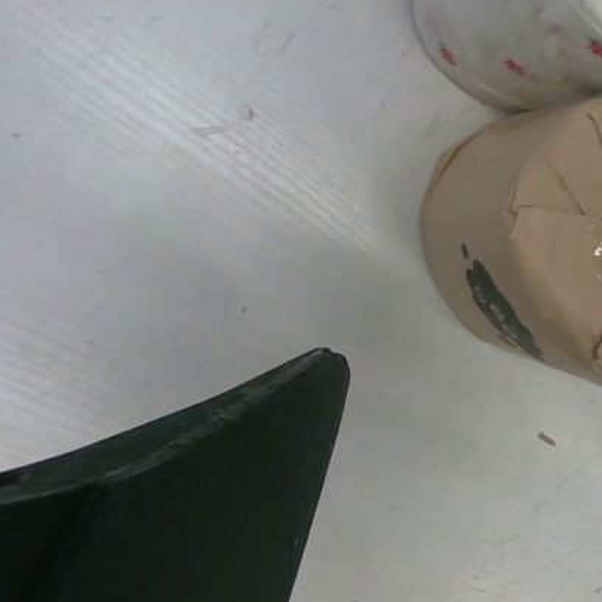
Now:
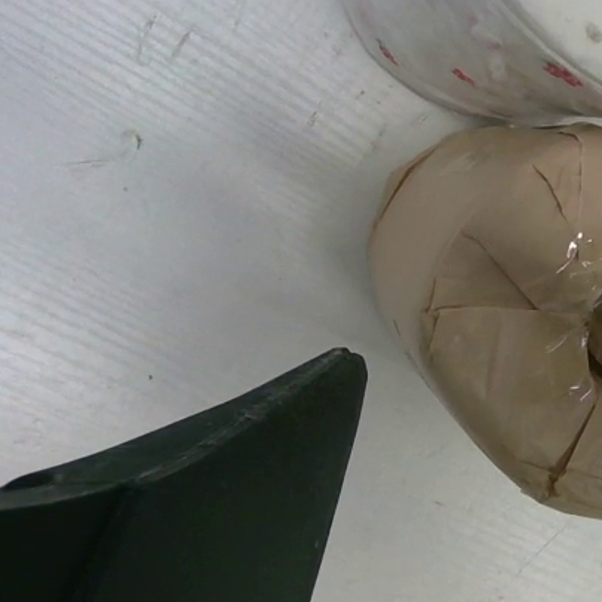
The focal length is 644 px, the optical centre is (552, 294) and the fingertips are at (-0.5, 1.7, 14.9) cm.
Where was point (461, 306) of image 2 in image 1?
[533, 206]
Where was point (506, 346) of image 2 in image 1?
[563, 240]
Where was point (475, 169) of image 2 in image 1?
[527, 127]
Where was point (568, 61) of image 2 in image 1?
out of view
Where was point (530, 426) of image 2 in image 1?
[579, 302]
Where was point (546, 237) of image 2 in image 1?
[592, 162]
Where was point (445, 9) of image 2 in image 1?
[517, 5]
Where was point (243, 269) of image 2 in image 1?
[324, 222]
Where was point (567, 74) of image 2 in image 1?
out of view
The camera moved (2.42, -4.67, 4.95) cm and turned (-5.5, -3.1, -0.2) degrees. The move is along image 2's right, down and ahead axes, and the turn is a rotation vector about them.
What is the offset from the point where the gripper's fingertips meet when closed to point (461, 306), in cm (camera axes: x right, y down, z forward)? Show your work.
Match in image 1: (533, 206)
Lens distortion: small
Without the rotation = (533, 206) rotated by (5.5, 3.1, 0.2) degrees = (568, 142)
Shift in y = 142 - 306 = -164 px
Pixels from centre = 142 - 294 = -152 px
Depth = (focal length × move down - pixels from centre × move ahead) / shift = (644 × (-4.67) - (-152) × 4.95) / (-164) = (-3007.48 - (-752.4)) / (-164) = -2255.08 / (-164) = 13.8 cm
Right of the camera = (x - centre x) × depth / focal length = (461 - 552) × 13.8 / 644 = -1.9 cm
Down from the camera = (y - centre y) × depth / focal length = (306 - 294) × 13.8 / 644 = 0.3 cm
From the fingertips = (right, down, depth) - fingertips = (-1.9, 0.3, 13.8) - (-0.5, 1.7, 14.9) = (-1.4, -1.4, -1.1) cm
Is that point where the fingertips would close? maybe
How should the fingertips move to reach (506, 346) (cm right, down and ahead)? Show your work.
Match in image 1: (563, 240)
Lens distortion: small
Without the rotation = (563, 240) rotated by (5.5, 3.1, 0.2) degrees = (599, 177)
Shift in y = 177 - 346 = -169 px
Pixels from centre = 177 - 294 = -117 px
Depth = (focal length × move down - pixels from centre × move ahead) / shift = (644 × (-4.67) - (-117) × 4.95) / (-169) = (-3007.48 - (-579.15)) / (-169) = -2428.33 / (-169) = 14.4 cm
Right of the camera = (x - centre x) × depth / focal length = (506 - 552) × 14.4 / 644 = -1.0 cm
Down from the camera = (y - centre y) × depth / focal length = (346 - 294) × 14.4 / 644 = 1.2 cm
From the fingertips = (right, down, depth) - fingertips = (-1.0, 1.2, 14.4) - (-0.5, 1.7, 14.9) = (-0.5, -0.5, -0.5) cm
Is that point where the fingertips would close? yes
